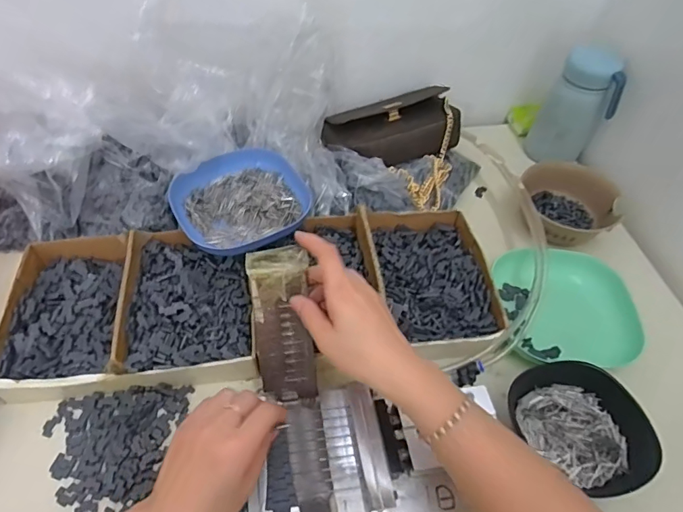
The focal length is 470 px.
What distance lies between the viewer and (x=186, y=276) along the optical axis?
481 mm

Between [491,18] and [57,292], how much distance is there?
2.024 feet

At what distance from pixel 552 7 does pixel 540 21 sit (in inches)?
0.73

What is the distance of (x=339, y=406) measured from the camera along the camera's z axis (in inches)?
16.62

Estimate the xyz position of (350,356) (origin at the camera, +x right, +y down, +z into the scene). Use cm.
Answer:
(0.6, 7.4, 34.3)

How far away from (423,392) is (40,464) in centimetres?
33.3

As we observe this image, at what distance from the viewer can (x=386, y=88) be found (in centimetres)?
65.6

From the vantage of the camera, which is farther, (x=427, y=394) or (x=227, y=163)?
(x=227, y=163)

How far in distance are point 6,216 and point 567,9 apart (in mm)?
738

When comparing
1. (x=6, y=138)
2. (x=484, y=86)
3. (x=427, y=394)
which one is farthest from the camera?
(x=484, y=86)

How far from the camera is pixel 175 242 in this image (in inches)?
20.04

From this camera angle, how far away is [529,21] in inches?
24.62

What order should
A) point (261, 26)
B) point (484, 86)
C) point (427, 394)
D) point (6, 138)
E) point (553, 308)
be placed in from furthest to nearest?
point (484, 86) → point (261, 26) → point (553, 308) → point (6, 138) → point (427, 394)

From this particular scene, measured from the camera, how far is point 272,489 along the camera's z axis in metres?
0.376

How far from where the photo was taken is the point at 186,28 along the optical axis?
1.754 ft

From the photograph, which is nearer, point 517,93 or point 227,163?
point 227,163

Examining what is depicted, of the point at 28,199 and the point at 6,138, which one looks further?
the point at 28,199

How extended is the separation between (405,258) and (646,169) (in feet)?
1.084

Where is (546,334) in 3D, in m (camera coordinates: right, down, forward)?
(0.210, 0.082, 0.499)

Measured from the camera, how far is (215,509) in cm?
31.8

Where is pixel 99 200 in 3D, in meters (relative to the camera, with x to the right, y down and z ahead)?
(-0.279, -0.064, 0.521)

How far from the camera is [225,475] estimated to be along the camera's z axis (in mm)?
320

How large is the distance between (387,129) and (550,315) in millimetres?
293
